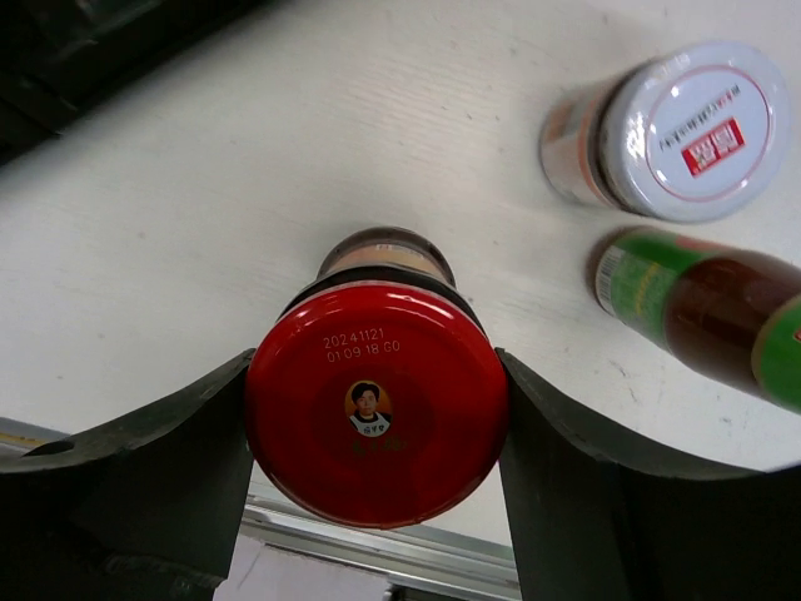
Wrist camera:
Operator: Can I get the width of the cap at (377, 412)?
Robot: Around 0.062 meters
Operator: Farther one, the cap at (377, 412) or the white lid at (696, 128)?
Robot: The white lid
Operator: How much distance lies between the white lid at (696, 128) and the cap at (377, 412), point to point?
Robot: Around 0.148 meters
